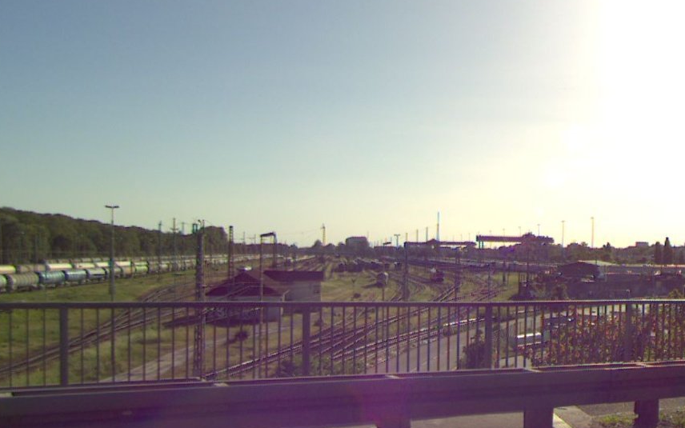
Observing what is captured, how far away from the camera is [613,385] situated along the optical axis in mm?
6582

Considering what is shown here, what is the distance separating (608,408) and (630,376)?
28.3 inches

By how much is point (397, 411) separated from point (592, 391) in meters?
1.81

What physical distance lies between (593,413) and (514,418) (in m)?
0.86

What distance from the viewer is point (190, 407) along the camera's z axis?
540cm

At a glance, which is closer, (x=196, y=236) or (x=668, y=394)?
(x=668, y=394)

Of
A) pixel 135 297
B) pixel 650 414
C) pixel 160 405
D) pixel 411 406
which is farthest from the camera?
pixel 135 297

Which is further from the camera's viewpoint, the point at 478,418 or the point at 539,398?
the point at 478,418

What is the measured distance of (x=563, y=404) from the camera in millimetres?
7785

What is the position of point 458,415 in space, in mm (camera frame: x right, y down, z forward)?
(1090, 1811, 7215)

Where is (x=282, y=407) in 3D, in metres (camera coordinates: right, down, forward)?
(-0.40, 1.30, 5.58)

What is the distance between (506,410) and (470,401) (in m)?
1.56

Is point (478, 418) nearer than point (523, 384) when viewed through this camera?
No

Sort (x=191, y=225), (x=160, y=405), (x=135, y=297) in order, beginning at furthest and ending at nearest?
(x=191, y=225) → (x=135, y=297) → (x=160, y=405)

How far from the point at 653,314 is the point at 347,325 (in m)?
6.86

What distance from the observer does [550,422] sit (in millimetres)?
6895

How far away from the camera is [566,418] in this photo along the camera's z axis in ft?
23.4

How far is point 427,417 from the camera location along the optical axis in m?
7.28

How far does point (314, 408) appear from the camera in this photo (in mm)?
5599

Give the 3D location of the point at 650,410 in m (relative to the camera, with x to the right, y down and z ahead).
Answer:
(2.96, 1.81, 7.11)

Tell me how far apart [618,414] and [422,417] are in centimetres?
189

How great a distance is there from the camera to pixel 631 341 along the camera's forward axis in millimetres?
12858

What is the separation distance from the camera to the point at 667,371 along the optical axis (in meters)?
6.91
